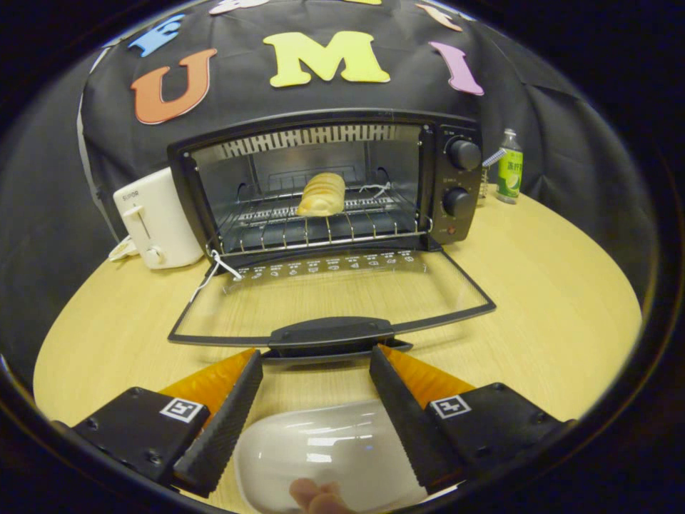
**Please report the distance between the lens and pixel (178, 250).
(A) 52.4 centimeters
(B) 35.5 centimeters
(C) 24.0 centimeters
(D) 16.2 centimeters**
C

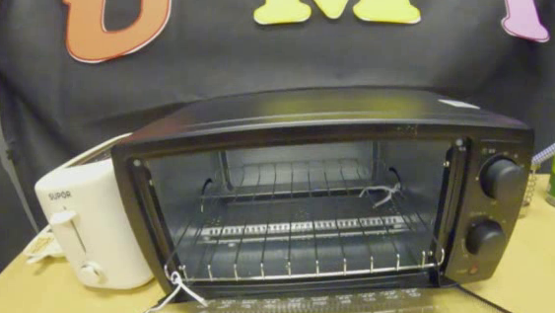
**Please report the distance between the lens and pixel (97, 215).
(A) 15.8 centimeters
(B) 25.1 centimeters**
B

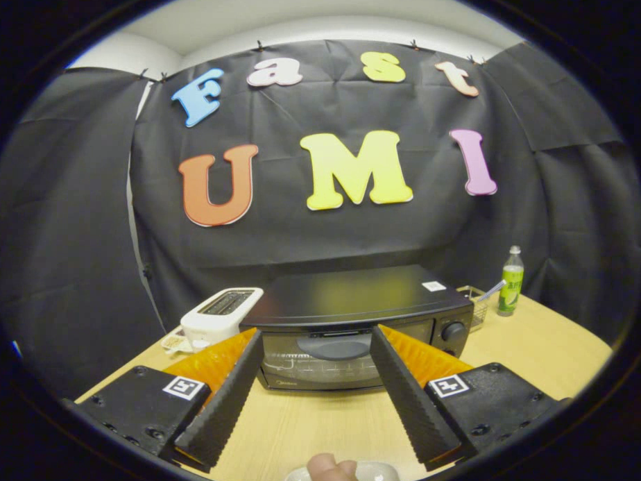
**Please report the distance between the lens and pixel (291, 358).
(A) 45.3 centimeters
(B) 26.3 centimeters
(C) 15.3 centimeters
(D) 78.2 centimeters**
B

